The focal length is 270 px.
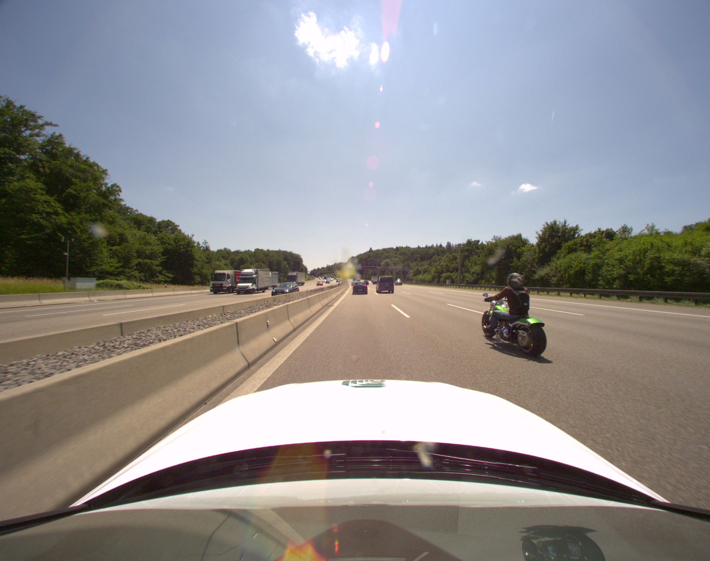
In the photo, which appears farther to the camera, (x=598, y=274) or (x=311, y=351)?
(x=598, y=274)

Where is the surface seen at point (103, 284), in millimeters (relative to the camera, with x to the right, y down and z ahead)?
(-29526, 628, 30528)

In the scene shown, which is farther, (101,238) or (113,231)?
(113,231)

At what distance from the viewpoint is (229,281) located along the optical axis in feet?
118

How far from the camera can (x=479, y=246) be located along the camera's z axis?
60333mm

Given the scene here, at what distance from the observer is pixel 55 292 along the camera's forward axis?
2419cm

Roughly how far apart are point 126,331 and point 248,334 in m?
2.22

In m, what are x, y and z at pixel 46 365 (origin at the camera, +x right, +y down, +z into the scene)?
(-3.65, 0.99, 3.09)

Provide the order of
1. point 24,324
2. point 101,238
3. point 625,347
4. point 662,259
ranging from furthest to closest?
1. point 101,238
2. point 662,259
3. point 24,324
4. point 625,347

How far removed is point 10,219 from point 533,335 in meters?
64.6

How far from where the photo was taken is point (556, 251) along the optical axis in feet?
113

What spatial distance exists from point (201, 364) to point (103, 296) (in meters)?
30.1

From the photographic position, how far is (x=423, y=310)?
43.2 ft

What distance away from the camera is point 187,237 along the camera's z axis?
63.0 m

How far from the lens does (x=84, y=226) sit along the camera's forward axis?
35524mm

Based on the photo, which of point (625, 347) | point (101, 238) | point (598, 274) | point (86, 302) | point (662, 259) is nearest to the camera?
point (625, 347)

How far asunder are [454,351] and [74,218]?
165 feet

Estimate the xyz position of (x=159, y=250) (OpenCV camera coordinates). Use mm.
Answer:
(-41593, -5737, 55059)

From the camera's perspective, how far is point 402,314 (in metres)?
11.7

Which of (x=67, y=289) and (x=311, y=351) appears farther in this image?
(x=67, y=289)

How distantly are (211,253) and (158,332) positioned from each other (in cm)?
8071

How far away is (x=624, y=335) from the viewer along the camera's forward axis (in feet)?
22.6

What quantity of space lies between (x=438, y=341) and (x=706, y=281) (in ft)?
78.8
